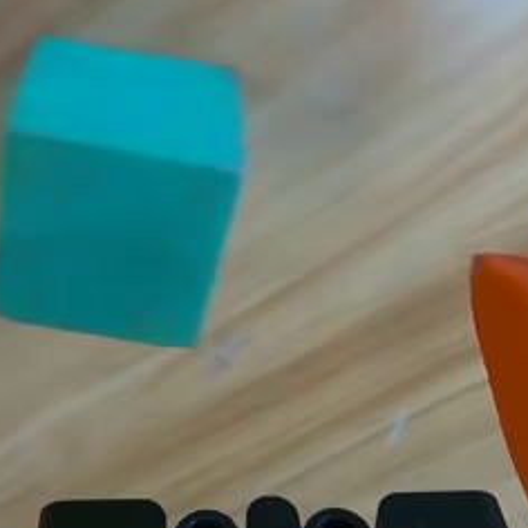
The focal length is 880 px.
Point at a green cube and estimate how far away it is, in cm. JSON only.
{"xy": [124, 162], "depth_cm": 14.4}
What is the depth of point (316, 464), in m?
0.242
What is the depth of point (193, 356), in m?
0.221
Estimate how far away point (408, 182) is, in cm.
19.0
